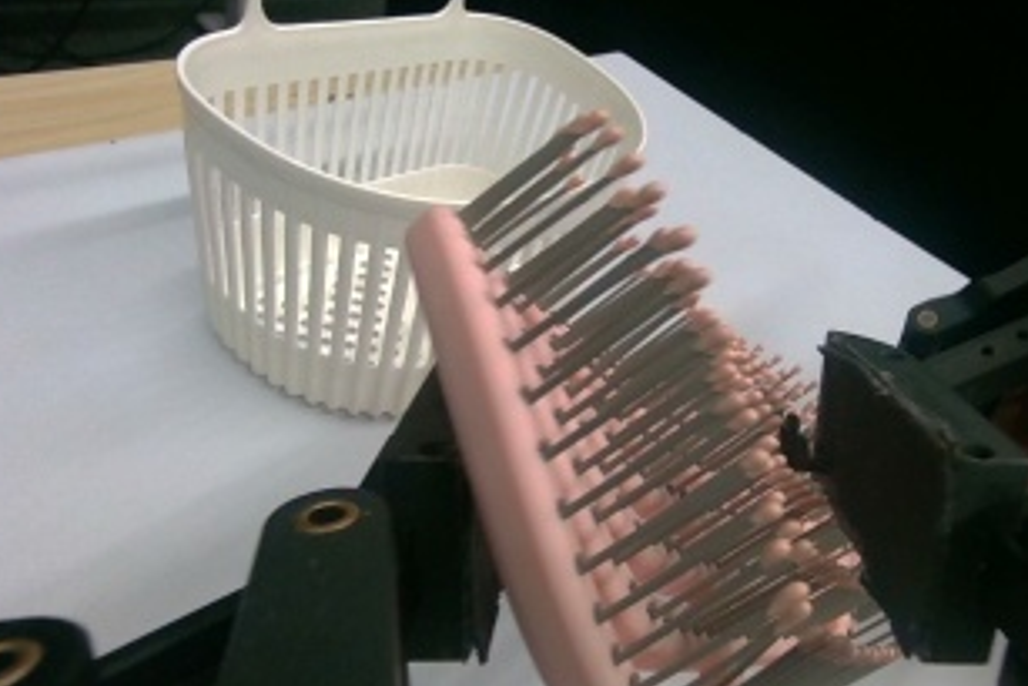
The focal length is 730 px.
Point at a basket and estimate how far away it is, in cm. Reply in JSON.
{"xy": [356, 118], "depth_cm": 28.7}
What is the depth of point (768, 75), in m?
1.346
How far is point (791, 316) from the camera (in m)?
0.409
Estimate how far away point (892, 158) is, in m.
1.276
